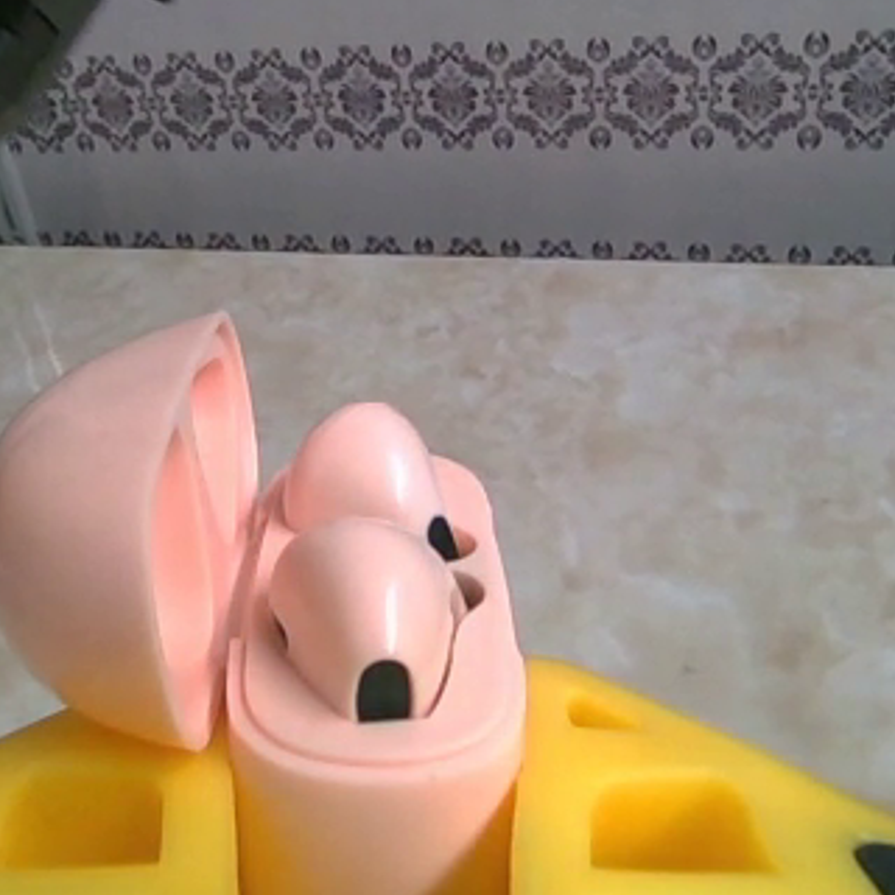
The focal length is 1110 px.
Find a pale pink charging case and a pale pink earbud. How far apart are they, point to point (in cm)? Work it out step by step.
Pale pink charging case: at (127, 543), depth ≈ 6.6 cm
Pale pink earbud: at (364, 599), depth ≈ 7.0 cm
Offset in the image plane ≈ 1.5 cm
Depth offset = 7.0 − 6.6 = 0.4 cm
Distance = √(offset in the image plane² + depth offset²) = √(1.5² + 0.4²) = 1.6 cm
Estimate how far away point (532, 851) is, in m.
0.061
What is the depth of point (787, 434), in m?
0.487
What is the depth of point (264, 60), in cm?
70.2
